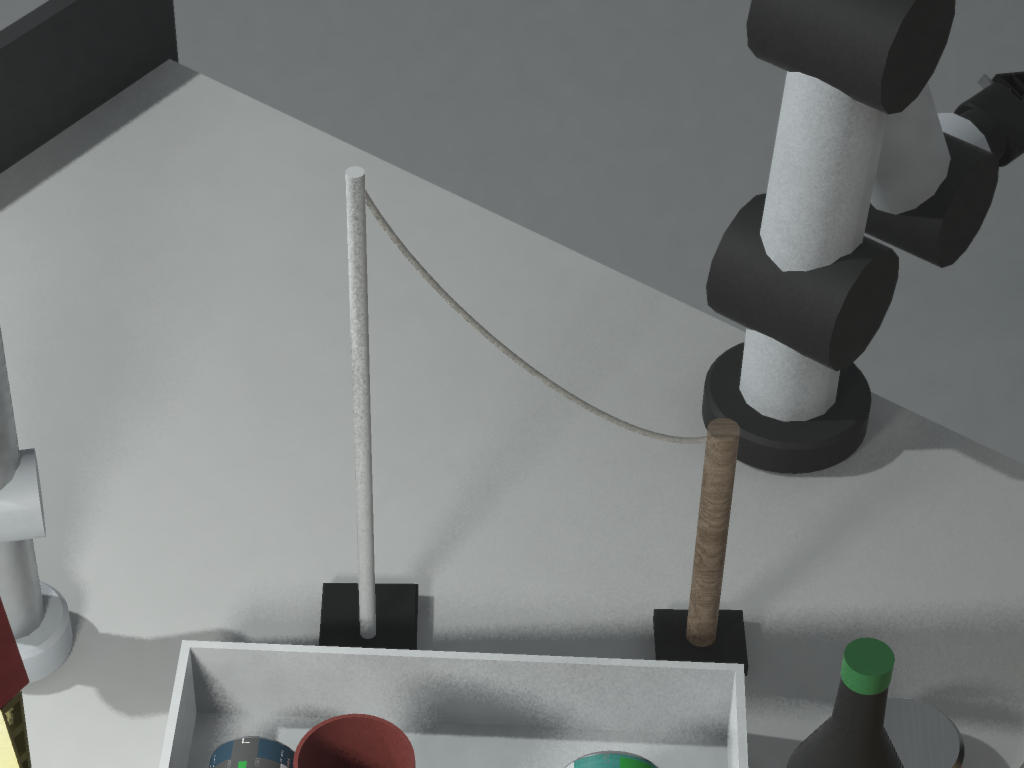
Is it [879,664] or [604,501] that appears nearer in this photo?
[879,664]

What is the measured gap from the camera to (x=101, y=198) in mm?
2215

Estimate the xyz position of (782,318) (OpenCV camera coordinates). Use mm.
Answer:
(210, -51, 1877)

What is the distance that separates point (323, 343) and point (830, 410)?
436mm

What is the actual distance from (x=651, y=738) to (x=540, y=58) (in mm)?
2228

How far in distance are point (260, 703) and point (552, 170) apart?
1970 millimetres

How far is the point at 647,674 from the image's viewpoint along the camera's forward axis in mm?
1723

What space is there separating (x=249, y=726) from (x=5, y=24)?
7.753ft

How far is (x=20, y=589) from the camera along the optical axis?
5.727 feet

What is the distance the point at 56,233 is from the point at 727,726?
2.627 ft

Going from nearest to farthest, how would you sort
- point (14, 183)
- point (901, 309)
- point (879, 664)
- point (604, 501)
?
point (879, 664)
point (604, 501)
point (14, 183)
point (901, 309)

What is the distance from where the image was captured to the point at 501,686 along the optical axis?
173.8 cm

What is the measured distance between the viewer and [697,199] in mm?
3593

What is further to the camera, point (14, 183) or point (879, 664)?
point (14, 183)

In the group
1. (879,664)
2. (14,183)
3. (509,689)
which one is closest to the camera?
(879,664)

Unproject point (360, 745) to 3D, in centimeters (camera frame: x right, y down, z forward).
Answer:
(-10.3, 24.6, 165.0)

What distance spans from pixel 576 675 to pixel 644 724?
0.238 feet

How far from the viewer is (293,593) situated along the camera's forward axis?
1863 mm

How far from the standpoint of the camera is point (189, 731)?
173.7 centimetres

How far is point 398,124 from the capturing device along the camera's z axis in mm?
3713

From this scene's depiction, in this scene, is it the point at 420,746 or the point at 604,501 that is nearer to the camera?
the point at 420,746

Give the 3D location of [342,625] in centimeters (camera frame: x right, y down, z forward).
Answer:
(-12.7, 18.1, 182.0)

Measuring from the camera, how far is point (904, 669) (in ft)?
5.969
